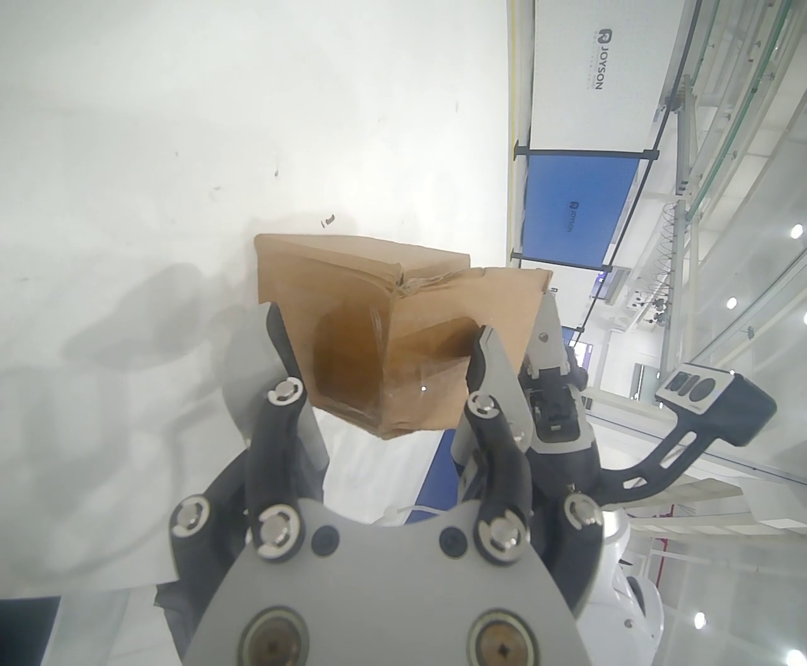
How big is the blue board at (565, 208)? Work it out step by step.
Real size: about 91.3 cm
Opposite edges: (526, 205), (620, 213)
Size in pixels = sqrt((620 - 526)^2 + (213 - 205)^2) = 94 px
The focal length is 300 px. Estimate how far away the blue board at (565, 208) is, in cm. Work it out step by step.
Depth = focal length * real size / size in pixels = 300 * 91.3 / 94 = 291.4 cm
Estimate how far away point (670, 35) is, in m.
1.680
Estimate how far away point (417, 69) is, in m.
0.217
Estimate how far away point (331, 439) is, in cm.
24.4
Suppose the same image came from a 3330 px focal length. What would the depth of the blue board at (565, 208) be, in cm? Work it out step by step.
Depth = focal length * real size / size in pixels = 3330 * 91.3 / 94 = 3234.4 cm
